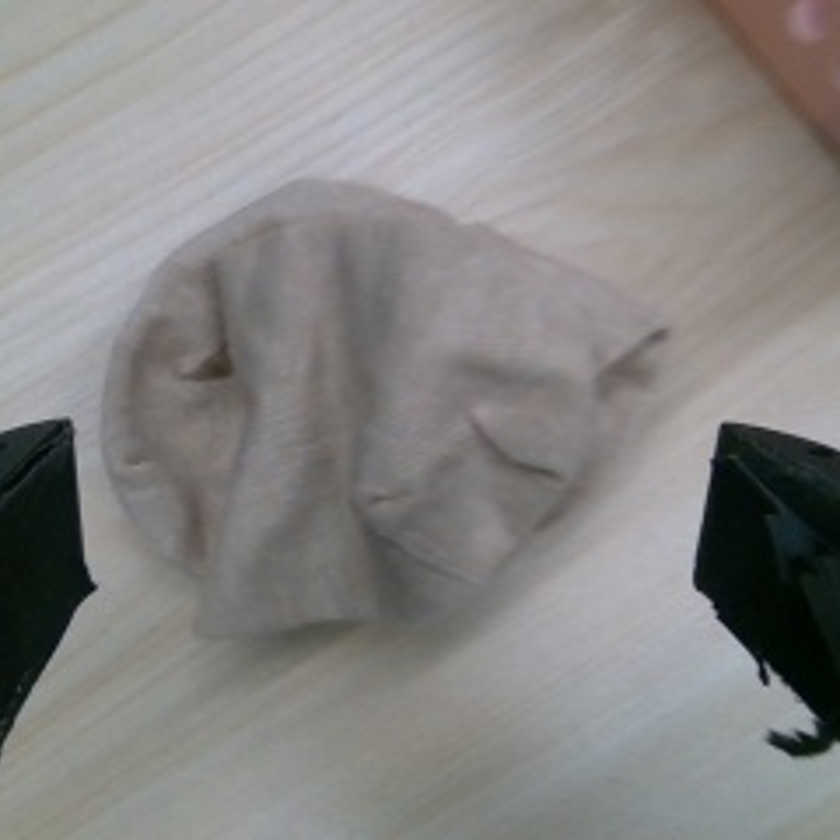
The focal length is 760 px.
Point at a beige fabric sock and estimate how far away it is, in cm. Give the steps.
Position in the image: (376, 376)
Edges: (216, 636), (461, 228)
Span in the image = √((461 − 216)² + (636 − 228)²) = 476 px
Physical span ≈ 11.2 cm
Distance from the camera = focal length × physical span / span in the image = 760 × 11.2 / 476 = 17.9 cm
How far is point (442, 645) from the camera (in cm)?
18.3
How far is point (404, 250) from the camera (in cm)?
16.8
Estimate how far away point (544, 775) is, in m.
0.18
